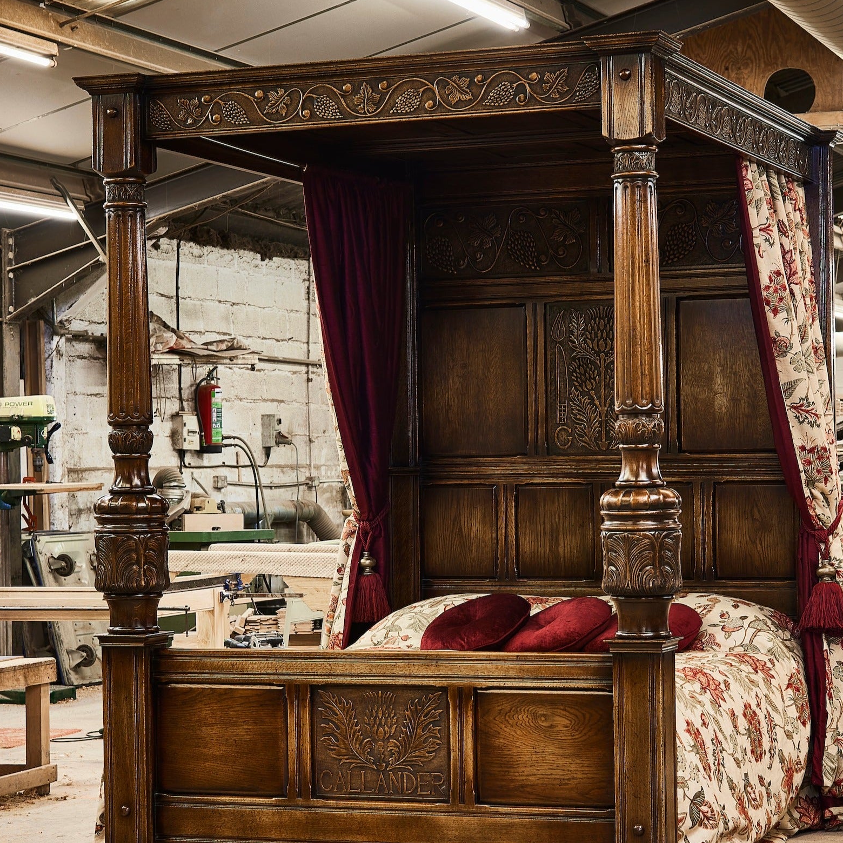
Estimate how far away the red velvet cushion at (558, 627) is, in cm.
497.7
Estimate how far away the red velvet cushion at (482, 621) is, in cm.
516.0
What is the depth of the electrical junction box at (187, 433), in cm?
1164.1
